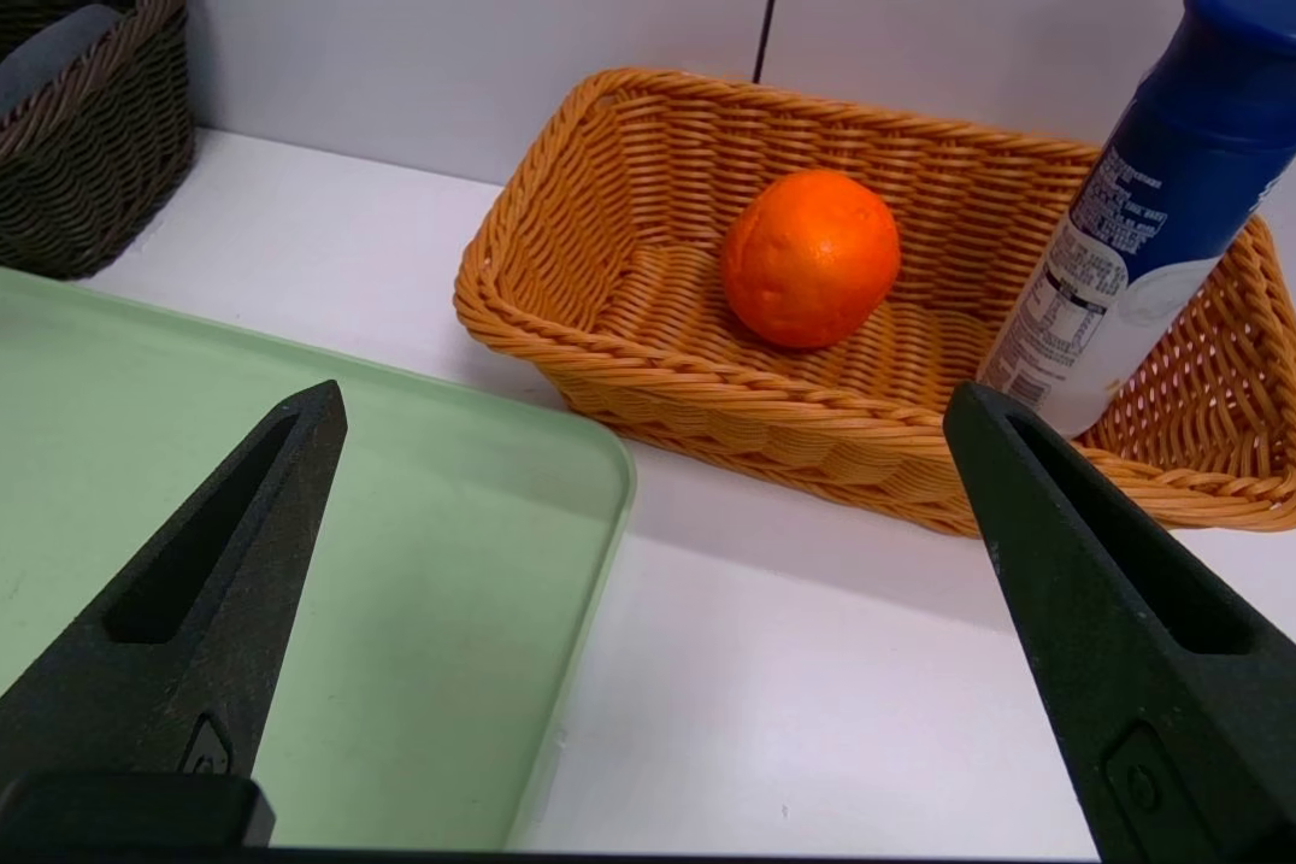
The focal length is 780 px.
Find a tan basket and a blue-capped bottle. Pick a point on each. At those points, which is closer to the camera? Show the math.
Tan basket: pixel (587, 281), depth ≈ 37.4 cm
Blue-capped bottle: pixel (1224, 112), depth ≈ 21.6 cm
Comparison: 21.6 < 37.4
Answer: blue-capped bottle
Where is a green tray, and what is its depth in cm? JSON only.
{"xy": [19, 419], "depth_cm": 35.4}
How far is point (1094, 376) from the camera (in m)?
0.291
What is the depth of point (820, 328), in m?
0.335
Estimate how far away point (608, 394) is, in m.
0.309
